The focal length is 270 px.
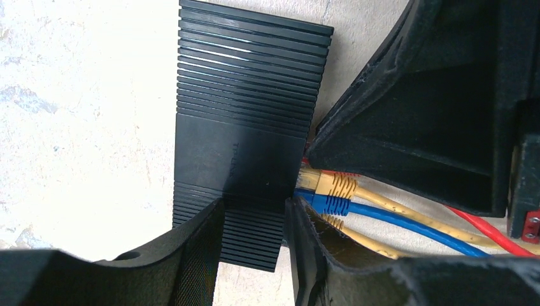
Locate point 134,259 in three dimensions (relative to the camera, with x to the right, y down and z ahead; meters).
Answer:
(-0.035, 0.026, 0.068)

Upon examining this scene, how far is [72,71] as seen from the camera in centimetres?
15.6

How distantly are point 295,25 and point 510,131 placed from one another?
0.082m

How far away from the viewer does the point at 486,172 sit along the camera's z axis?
0.258ft

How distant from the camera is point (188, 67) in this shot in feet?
0.403

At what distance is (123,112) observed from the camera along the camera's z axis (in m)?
0.163

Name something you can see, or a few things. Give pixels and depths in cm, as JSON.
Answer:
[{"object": "blue plug", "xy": [330, 204], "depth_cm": 15.6}, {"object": "yellow plug", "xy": [332, 185], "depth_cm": 15.2}, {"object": "switch", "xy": [245, 122], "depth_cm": 13.0}]

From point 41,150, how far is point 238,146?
5.66 inches

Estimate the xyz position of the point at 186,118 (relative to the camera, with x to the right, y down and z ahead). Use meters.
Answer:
(-0.042, -0.018, 0.133)

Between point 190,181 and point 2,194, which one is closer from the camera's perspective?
point 190,181

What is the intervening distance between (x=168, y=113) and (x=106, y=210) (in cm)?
9.4

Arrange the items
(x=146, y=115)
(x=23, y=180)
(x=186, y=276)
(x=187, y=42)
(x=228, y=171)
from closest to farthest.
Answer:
(x=186, y=276) < (x=187, y=42) < (x=228, y=171) < (x=146, y=115) < (x=23, y=180)

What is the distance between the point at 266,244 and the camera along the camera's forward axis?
0.159 meters

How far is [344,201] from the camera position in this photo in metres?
0.156

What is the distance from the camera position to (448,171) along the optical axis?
10.1 centimetres

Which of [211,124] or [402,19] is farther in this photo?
[211,124]

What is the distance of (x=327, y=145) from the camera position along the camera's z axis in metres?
0.126

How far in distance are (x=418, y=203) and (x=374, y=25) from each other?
0.107 m
